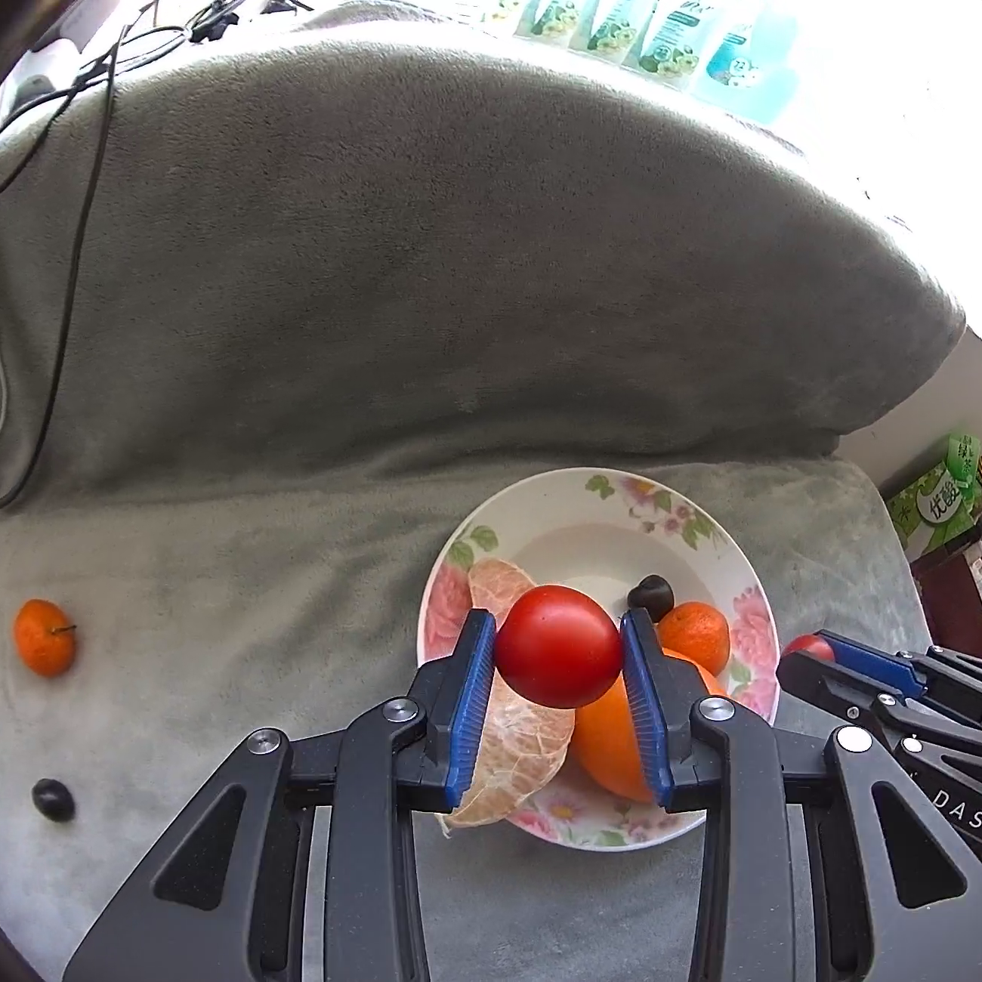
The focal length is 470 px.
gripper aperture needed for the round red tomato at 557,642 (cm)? 2.9
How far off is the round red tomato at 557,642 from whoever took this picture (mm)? 100
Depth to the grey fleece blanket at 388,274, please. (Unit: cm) 15.1
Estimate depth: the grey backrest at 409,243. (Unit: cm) 14.2
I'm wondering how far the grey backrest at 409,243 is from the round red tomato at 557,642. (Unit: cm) 14.1
